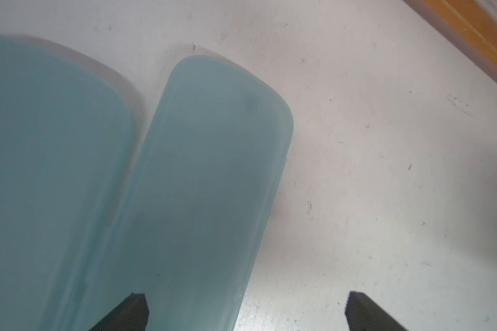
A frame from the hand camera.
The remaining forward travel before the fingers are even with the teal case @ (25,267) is 1 centimetre.
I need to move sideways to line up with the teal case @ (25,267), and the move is 10 centimetres left.
